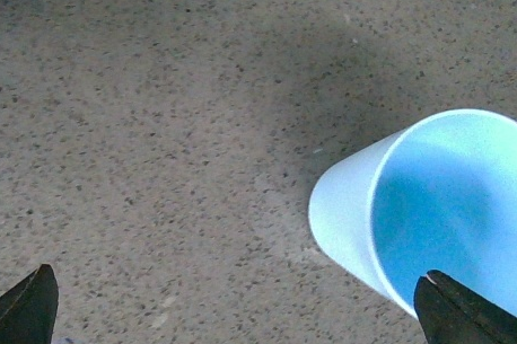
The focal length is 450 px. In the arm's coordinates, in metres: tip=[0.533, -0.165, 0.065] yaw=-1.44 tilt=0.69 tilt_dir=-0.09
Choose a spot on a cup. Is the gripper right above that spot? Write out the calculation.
Cup: pixel (447, 210)
Where the gripper would land: (163, 268)
Offset right in the image ≈ 0.126 m
Offset up in the image ≈ 0.029 m
Image right, in the arm's axes = (cos(yaw), sin(yaw)) = (cos(-1.44), sin(-1.44)) = (0.130, -0.991)
Image up, in the arm's axes = (-sin(yaw), cos(yaw)) = (0.991, 0.130)
Move = offset right * image right + offset up * image up = 0.126 * (0.130, -0.991) + 0.029 * (0.991, 0.130) = (0.045, -0.121) m
Goal = tip + move = (0.533, -0.165) + (0.045, -0.121) = (0.578, -0.286) m
Distance to move = sqrt(0.045^2 + (-0.121)^2) = 0.129 m
Lined up (within 0.02 m)? 0.129 >= 0.02, so no
